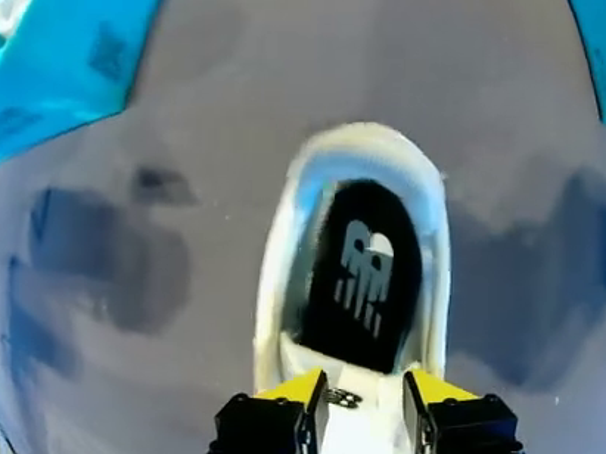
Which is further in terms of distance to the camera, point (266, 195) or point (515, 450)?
point (266, 195)

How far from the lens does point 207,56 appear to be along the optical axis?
0.708ft

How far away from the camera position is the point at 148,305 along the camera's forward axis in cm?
22.4

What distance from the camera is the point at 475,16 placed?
17.9 centimetres

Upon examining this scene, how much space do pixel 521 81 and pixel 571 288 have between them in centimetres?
16.6

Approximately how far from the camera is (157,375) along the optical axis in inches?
8.84

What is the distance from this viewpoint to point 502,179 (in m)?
0.18

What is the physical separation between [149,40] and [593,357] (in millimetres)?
492

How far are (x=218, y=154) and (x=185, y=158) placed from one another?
0.095 ft

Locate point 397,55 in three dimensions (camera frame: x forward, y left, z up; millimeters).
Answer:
(191, -60, 125)

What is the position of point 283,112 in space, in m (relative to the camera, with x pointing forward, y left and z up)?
(0.204, 0.016, 0.078)

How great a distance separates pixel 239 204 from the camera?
8.23 inches

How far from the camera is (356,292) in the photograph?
156 mm

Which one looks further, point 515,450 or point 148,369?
point 148,369

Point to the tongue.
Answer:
[354, 437]

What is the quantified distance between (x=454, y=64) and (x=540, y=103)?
74 millimetres

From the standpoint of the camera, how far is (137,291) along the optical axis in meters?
0.23

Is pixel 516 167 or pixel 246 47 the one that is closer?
pixel 516 167
